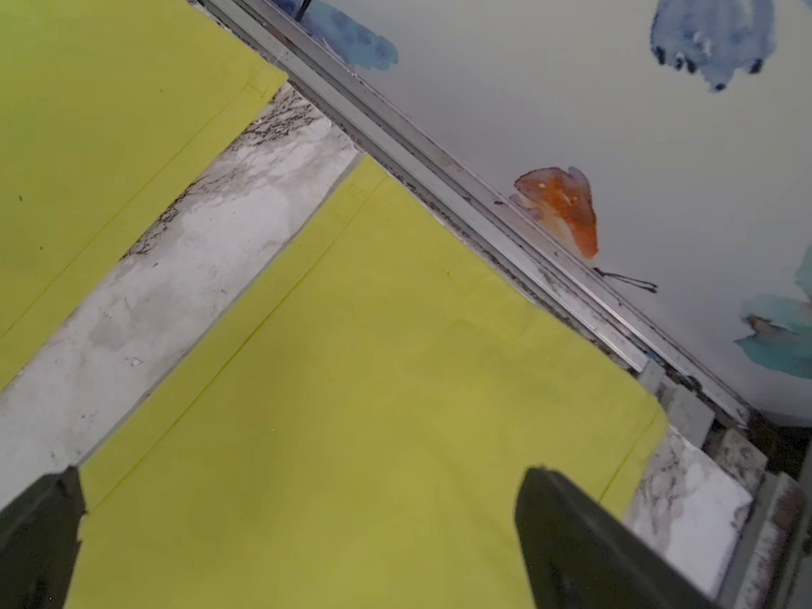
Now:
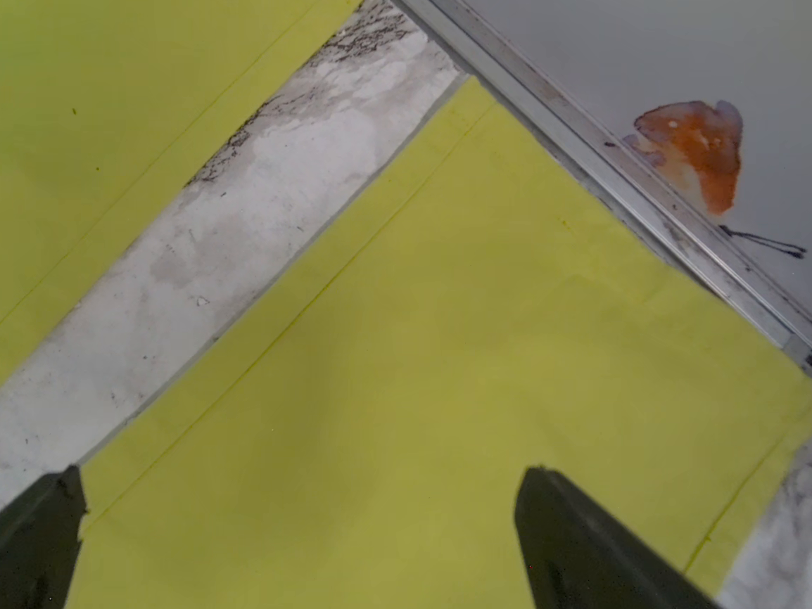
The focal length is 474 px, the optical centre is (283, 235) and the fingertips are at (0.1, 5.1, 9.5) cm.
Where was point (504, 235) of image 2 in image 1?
[400, 287]
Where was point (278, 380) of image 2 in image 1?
[205, 427]
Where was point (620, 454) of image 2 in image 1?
[505, 469]
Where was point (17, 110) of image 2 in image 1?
out of view
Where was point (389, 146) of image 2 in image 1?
[300, 216]
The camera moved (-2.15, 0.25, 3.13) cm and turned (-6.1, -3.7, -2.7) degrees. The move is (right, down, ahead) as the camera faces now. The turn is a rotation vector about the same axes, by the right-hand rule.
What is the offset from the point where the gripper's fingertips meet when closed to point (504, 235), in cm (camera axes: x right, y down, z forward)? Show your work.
Match in image 1: (400, 287)
Lens distortion: small
With the camera's turn undone = (400, 287) rotated by (6.1, 3.7, 2.7) degrees = (431, 243)
Disparity in x = 431 - 504 = -73 px
Pixels from centre = 431 - 283 = 148 px
Depth = (focal length · move right - pixels from centre · move ahead) / disparity = (474 · (-2.15) - 148 · 3.13) / (-73) = (-1019.1 - 463.24) / (-73) = -1482.34 / (-73) = 20.3 cm
Right of the camera = (x - centre x) · depth / focal length = (504 - 283) · 20.3 / 474 = 9.5 cm
Down from the camera = (y - centre y) · depth / focal length = (235 - 235) · 20.3 / 474 = 0.0 cm
Offset = (right, down, depth) - fingertips = (9.5, 0.0, 20.3) - (0.1, 5.1, 9.5) = (9.4, -5.1, 10.8) cm
Between the fingers? no
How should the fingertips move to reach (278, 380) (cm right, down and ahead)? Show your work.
Match in image 1: (205, 427)
Lens distortion: small
With the camera's turn undone = (205, 427) rotated by (6.1, 3.7, 2.7) degrees = (231, 366)
Disparity in x = 231 - 278 = -47 px
Pixels from centre = 231 - 283 = -52 px
Depth = (focal length · move right - pixels from centre · move ahead) / disparity = (474 · (-2.15) - (-52) · 3.13) / (-47) = (-1019.1 - (-162.76)) / (-47) = -856.34 / (-47) = 18.2 cm
Right of the camera ≈ -0.2 cm
Down from the camera ≈ 5.2 cm
Offset = (right, down, depth) - fingertips = (-0.2, 5.2, 18.2) - (0.1, 5.1, 9.5) = (-0.3, 0.1, 8.7) cm
Between the fingers? no
